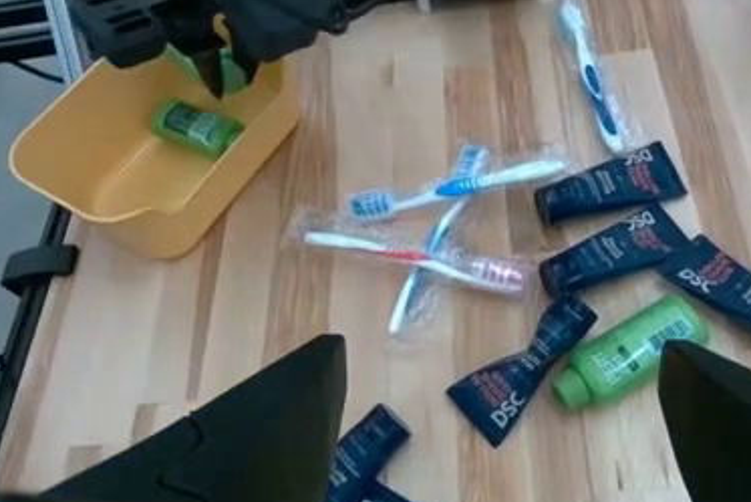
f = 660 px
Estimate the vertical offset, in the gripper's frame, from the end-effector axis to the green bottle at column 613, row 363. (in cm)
14.0 down
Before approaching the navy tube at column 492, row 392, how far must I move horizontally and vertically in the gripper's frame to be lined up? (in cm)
1.9 right and 16.2 down
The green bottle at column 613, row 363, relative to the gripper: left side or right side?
right
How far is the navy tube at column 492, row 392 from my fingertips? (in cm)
29.5
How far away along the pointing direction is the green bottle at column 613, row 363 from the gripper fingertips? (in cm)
24.2
